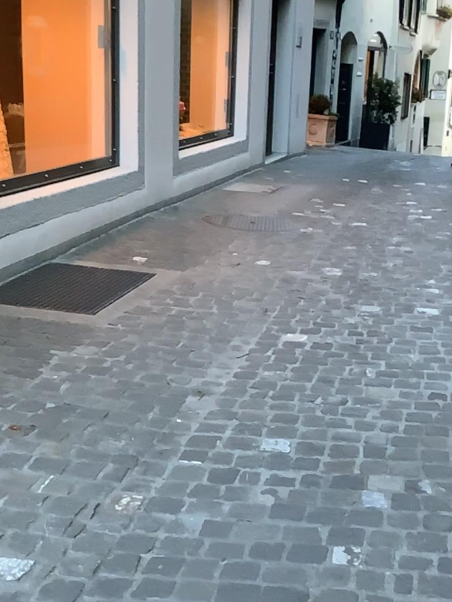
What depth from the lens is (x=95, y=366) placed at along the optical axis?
3725mm

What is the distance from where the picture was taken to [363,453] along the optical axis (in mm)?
2944

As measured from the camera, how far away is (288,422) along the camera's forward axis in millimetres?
3192

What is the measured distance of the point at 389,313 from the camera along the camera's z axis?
14.8 ft

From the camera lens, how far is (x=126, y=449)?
298 cm

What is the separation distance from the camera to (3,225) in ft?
16.2

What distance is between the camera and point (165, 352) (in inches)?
154

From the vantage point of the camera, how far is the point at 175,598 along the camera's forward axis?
2183mm
